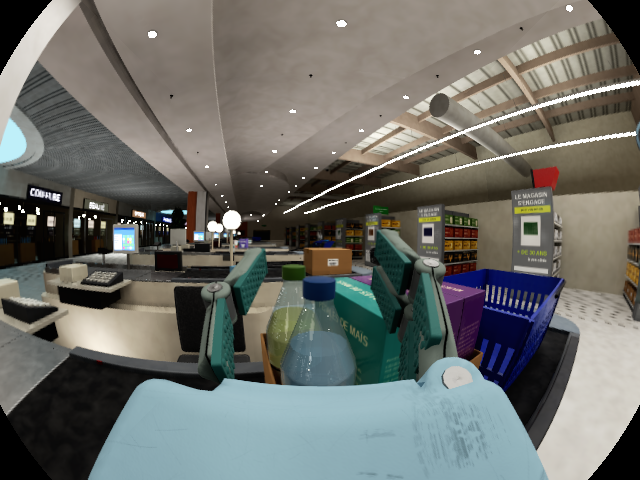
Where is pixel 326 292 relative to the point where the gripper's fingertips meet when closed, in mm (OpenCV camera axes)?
(6, 27, 56)

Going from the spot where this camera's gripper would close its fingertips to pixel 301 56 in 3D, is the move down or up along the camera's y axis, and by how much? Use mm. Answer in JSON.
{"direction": "up", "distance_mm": 2686}

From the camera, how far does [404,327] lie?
0.096 meters

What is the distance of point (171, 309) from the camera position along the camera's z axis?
1.277 metres

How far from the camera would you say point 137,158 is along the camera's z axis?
15.706ft

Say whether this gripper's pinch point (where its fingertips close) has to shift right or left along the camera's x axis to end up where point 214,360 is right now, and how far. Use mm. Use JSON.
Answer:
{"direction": "left", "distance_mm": 33}

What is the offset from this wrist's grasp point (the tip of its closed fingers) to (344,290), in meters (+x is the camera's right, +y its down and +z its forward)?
(0.032, 0.046, 0.145)

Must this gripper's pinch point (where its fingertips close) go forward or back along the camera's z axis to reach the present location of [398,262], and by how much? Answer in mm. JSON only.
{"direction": "back", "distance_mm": 31}

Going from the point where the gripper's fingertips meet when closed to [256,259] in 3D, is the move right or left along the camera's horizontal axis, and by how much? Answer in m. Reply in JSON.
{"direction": "left", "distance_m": 0.037}

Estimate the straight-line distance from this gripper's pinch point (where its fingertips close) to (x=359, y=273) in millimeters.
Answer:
1798

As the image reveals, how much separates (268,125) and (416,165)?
17.418 m

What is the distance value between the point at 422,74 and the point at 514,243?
371.5 centimetres

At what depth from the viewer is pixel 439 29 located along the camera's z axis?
1.475m

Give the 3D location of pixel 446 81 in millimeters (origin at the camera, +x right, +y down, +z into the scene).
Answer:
(2410, -3020, 2851)

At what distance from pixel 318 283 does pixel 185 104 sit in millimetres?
3693

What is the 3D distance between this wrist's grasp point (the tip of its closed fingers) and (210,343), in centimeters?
7.9

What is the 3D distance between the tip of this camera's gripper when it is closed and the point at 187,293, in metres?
1.276

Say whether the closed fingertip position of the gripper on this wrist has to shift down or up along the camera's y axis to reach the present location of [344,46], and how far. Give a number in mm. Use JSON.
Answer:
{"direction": "up", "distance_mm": 2673}

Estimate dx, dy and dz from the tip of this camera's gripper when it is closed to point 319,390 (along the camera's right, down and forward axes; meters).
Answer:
(0.000, 0.012, -0.092)

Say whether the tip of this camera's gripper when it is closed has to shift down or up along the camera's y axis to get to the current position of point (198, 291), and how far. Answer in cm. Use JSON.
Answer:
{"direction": "down", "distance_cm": 28.5}
